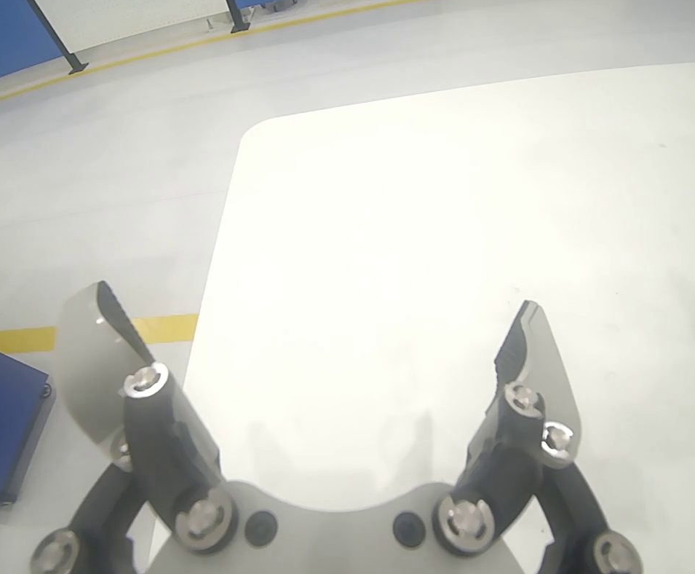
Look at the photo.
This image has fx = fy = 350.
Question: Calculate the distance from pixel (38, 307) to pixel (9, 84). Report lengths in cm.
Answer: approx 325.7 cm

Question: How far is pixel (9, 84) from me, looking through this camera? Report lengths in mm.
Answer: I'd estimate 2986 mm.

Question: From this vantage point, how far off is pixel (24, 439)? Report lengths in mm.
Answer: It's roughly 980 mm from the lens.

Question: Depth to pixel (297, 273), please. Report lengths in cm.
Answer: Approximately 36.4 cm.

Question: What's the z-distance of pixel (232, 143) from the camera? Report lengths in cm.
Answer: The camera is 174.2 cm from pixel (232, 143).

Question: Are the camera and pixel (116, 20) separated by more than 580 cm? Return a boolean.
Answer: False

